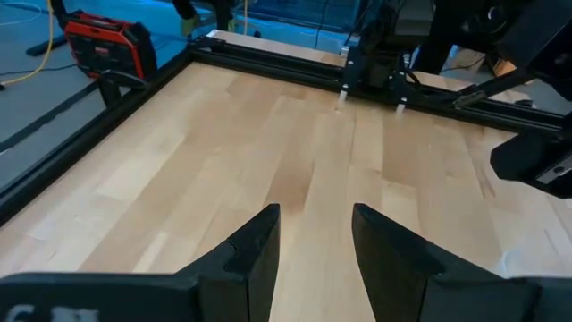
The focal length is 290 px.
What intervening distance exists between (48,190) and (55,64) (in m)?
2.409

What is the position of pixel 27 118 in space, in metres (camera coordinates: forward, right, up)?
(1.657, -1.513, 0.262)

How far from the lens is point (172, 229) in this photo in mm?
308

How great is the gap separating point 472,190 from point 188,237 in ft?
1.228

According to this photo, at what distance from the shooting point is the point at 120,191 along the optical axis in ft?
1.096

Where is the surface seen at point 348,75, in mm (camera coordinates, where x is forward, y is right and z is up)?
(545, 112, 166)

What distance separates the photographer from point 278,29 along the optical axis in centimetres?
300.3

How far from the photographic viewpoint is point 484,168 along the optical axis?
0.435 meters

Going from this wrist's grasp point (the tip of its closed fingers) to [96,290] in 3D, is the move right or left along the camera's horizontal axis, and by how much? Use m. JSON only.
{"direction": "left", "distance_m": 0.034}

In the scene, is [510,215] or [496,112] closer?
[510,215]

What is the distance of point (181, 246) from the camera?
296 millimetres

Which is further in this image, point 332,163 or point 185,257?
point 332,163

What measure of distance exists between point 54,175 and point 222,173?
0.193 m

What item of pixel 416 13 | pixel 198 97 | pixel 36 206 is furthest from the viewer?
pixel 198 97

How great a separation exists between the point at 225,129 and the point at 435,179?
31.3cm

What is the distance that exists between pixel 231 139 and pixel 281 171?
0.302 ft

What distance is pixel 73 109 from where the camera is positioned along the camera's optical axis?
1.765m

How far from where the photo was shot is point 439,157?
441 mm

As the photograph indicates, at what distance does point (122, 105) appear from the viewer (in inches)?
16.76

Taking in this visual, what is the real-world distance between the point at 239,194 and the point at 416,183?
0.238m

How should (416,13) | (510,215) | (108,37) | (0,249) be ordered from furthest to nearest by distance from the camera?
(108,37), (416,13), (510,215), (0,249)

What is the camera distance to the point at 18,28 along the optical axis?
2.450m

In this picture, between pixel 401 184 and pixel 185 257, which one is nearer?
pixel 185 257

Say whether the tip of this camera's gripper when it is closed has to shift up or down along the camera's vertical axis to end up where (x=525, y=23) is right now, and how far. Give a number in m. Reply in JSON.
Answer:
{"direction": "up", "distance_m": 0.112}

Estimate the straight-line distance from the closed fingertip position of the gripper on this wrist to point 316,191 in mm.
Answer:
260

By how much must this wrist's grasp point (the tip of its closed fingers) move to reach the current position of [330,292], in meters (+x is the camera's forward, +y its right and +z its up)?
(0.169, 0.030, -0.105)

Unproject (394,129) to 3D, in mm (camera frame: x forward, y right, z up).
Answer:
(483, 177, 58)
